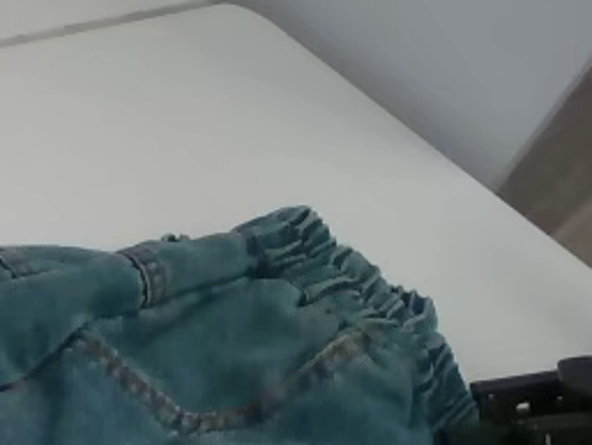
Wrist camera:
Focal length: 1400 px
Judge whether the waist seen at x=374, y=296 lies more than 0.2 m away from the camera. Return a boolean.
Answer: true
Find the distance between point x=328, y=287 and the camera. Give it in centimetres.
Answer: approximately 55 cm
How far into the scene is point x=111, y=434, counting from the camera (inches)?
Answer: approximately 17 in
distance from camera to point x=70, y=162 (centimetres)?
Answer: approximately 58 cm
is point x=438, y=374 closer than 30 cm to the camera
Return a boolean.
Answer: false
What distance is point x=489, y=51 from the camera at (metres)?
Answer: approximately 0.80 m
